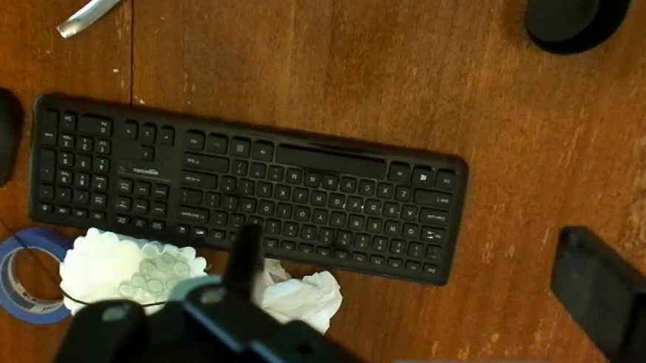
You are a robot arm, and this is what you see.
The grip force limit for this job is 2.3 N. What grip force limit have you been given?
My grip force limit is 2.3 N.
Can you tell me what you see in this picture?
A black keyboard lies upside down on a brown surface, with a blue roll, a white scalloped item and some crumpled white material beside it, and dark gripper parts at the edges.
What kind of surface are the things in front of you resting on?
A brown wooden surface
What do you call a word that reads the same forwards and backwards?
A word that reads the same in both directions is called a palindrome.
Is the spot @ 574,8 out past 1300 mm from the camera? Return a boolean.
false
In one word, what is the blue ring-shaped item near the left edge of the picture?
Tape
